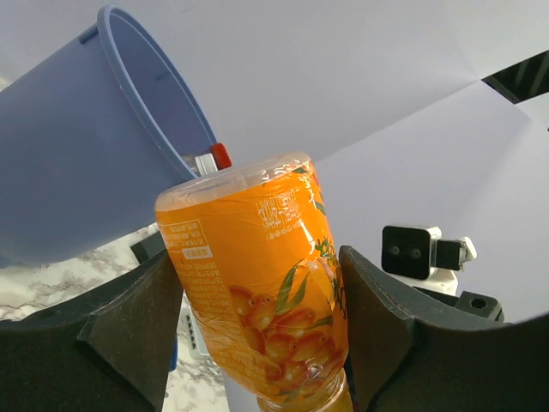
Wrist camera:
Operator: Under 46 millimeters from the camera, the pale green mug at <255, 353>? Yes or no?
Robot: Not in the image
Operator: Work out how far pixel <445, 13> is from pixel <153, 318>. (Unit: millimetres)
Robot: About 896 millimeters
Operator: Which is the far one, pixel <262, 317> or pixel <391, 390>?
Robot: Pixel <262, 317>
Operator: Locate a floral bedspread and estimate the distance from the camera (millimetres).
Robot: No floral bedspread visible
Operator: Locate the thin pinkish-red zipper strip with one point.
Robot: No thin pinkish-red zipper strip in view
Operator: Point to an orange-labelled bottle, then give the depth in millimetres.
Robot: <257, 257>, 104 millimeters
